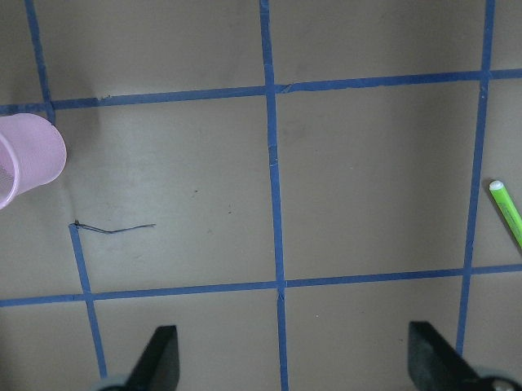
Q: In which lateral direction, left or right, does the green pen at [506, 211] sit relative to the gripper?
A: right
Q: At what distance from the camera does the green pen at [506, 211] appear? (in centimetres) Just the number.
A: 44.8
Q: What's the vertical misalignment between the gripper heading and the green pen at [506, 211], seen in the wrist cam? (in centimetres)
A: 0.7 up
